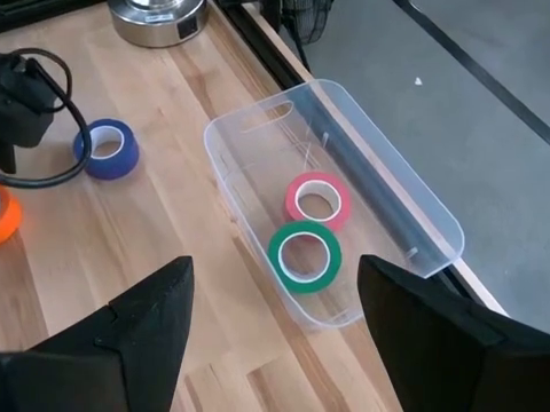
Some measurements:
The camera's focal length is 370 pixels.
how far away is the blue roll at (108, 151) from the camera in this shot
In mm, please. 381 millimeters.
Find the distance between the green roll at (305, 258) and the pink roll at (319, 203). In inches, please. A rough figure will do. 2 inches.
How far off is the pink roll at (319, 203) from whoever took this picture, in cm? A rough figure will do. 36 centimeters.
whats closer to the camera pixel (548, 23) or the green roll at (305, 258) The green roll at (305, 258).
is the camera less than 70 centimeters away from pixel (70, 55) Yes.
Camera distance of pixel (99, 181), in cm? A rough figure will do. 37 centimeters.
